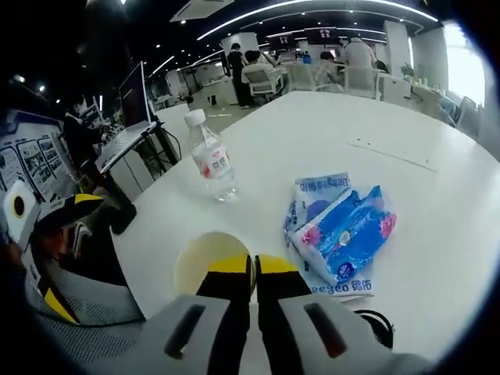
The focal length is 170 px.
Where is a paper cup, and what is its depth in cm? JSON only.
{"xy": [214, 246], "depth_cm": 12.8}
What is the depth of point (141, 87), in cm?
39.8
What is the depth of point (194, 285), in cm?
10.7
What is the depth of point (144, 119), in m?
0.464
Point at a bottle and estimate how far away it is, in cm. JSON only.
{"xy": [208, 151], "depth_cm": 25.0}
